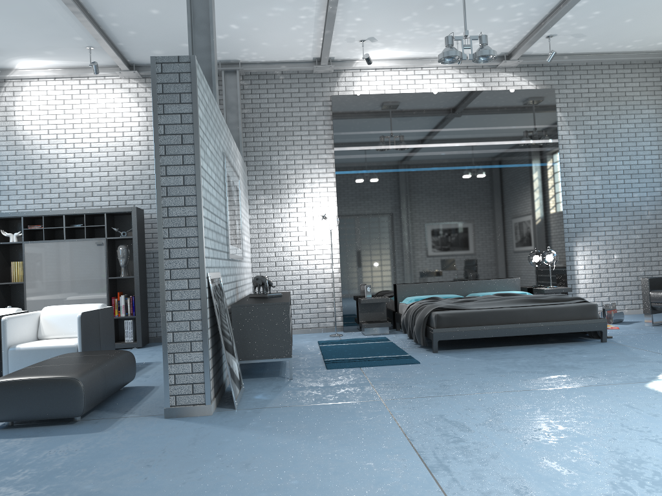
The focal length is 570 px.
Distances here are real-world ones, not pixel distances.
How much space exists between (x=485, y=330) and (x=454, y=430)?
2.96 meters

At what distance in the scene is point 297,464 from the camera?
285 cm

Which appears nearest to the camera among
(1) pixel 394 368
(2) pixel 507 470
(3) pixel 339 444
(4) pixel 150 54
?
(2) pixel 507 470

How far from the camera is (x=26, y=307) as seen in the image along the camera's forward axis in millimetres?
7646

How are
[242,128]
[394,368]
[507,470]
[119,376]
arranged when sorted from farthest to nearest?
[242,128] > [394,368] > [119,376] > [507,470]

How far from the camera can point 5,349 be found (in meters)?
5.41

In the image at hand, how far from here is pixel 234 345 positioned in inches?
185

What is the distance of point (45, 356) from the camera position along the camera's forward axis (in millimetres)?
5405

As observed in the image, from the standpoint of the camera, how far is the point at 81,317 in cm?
545

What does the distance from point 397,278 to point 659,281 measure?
11.3 feet

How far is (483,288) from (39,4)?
262 inches

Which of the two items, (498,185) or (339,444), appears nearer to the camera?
(339,444)

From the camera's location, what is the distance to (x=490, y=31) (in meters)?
7.65

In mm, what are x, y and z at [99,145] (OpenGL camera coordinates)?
(-3382, 1495, -8367)

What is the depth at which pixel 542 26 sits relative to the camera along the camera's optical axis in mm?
7451

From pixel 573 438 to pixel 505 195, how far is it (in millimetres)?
5976

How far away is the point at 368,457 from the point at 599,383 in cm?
227

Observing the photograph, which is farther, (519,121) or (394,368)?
(519,121)

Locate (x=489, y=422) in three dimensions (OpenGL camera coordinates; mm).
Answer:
(944, -1040, -3422)

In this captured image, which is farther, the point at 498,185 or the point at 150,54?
the point at 498,185

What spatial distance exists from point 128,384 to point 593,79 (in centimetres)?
796

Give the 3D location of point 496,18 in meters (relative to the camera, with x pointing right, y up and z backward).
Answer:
(2.09, 2.90, -7.24)

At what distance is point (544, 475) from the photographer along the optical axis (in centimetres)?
255
